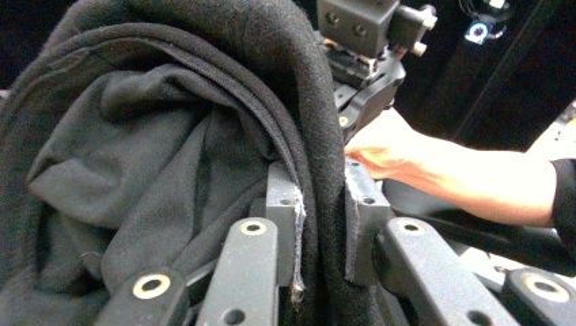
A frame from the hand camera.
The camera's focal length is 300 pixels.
Of pixel column 516, row 174 and the garment seen at column 169, row 136, the lower depth value goes to the garment seen at column 169, row 136.
The depth at pixel column 514, row 125 is ninety-nine centimetres.
Out of pixel column 216, row 71 and pixel column 86, row 135, closest to the camera is pixel column 216, row 71.
The garment seen at column 169, row 136 lies at a distance from pixel column 516, row 218 of about thirty-nine centimetres.
The camera sees pixel column 507, row 235 at a depth of thirty-six centimetres.
Pixel column 516, row 218 appears at a camera distance of thirty-four centimetres.
Measured from the camera, pixel column 484, row 200 is thirty-two centimetres away.
